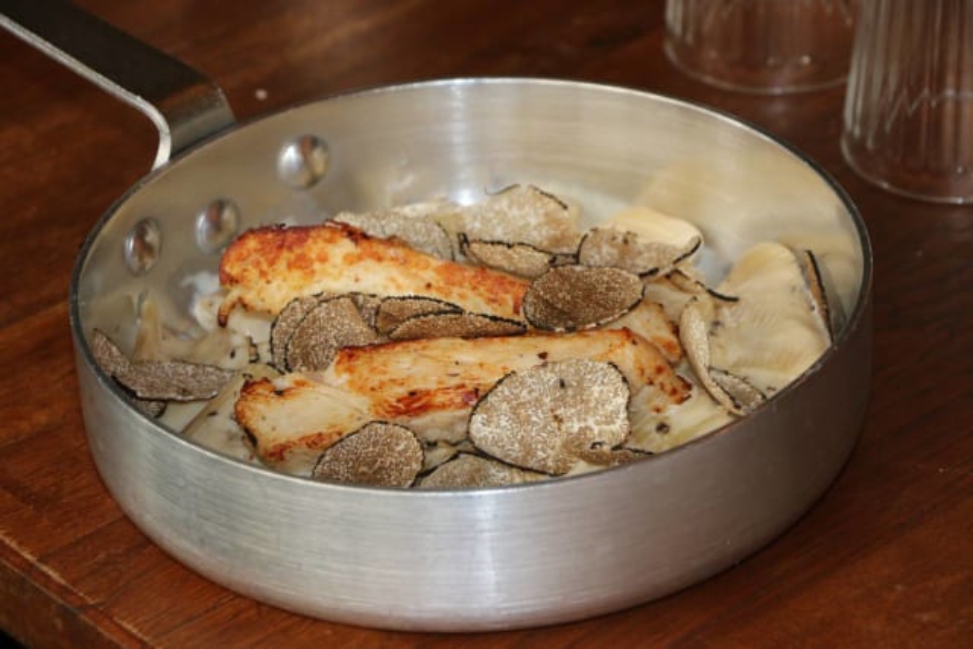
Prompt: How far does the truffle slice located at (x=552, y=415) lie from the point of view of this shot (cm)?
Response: 59.1

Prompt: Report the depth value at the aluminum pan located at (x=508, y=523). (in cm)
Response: 53.4

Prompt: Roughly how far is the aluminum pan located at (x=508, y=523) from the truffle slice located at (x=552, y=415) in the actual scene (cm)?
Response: 6.1

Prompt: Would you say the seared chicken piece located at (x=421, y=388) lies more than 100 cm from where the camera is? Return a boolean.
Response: false

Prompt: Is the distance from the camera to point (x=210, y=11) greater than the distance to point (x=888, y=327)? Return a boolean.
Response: true

